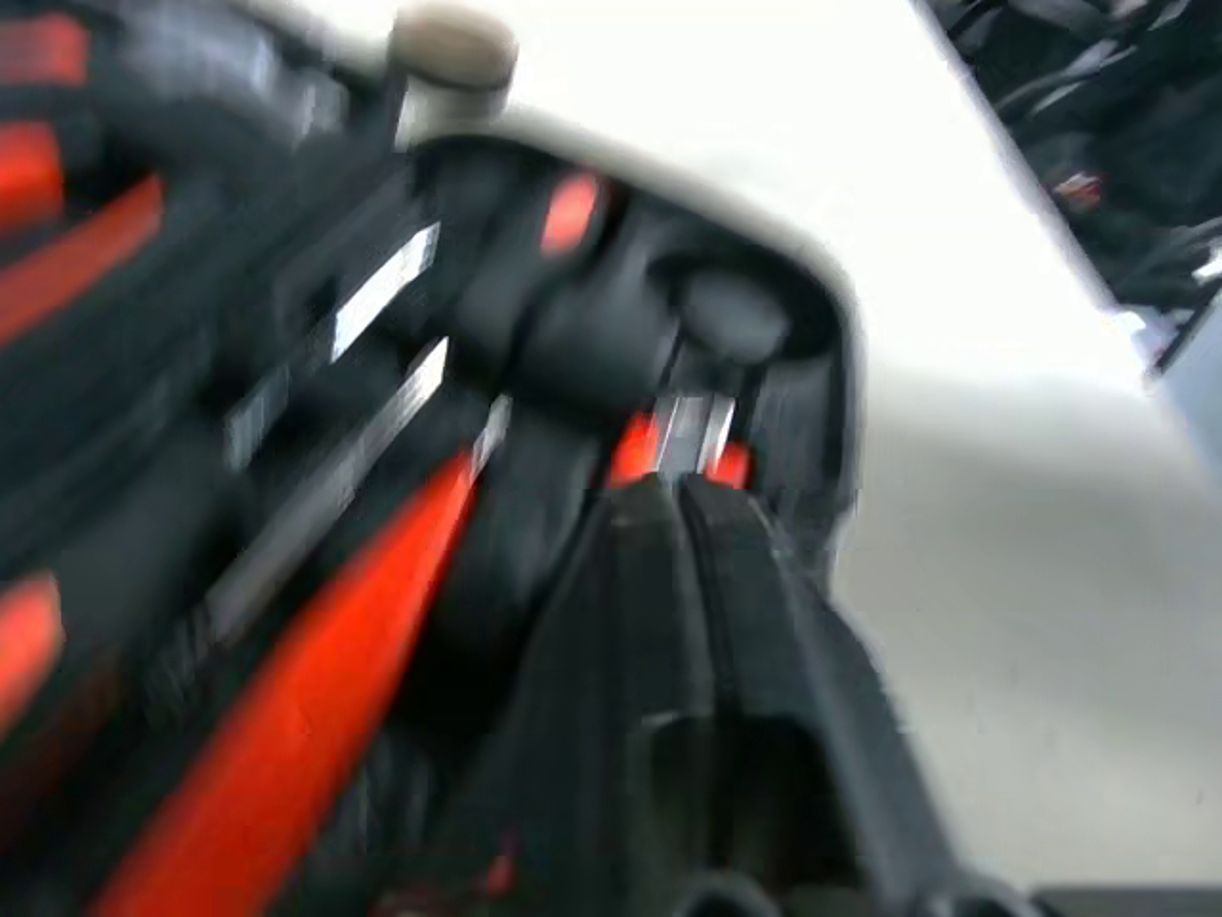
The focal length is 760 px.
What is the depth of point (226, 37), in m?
0.21
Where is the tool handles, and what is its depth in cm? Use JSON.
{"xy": [285, 728], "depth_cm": 10.6}
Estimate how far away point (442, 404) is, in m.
0.16
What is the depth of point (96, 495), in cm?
11.9
